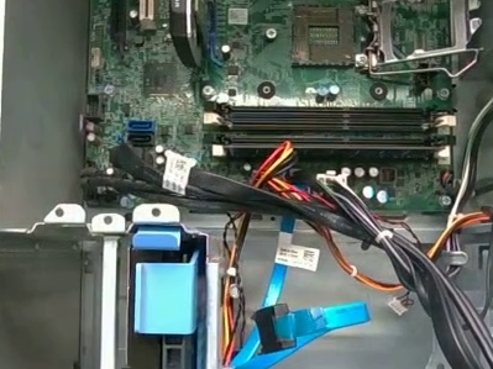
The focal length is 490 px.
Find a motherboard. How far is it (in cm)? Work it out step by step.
Location: (234, 30)
Endpoints: (89, 65), (434, 68)
Size in the image = sqrt((434 - 89)^2 + (68 - 65)^2) = 345 px
Physical size ≈ 22.6 cm
Distance = focal length * physical size / size in the image = 490 * 22.6 / 345 = 32.1 cm
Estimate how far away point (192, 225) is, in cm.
32.7
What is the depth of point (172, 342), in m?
0.185
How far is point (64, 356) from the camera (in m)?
0.298
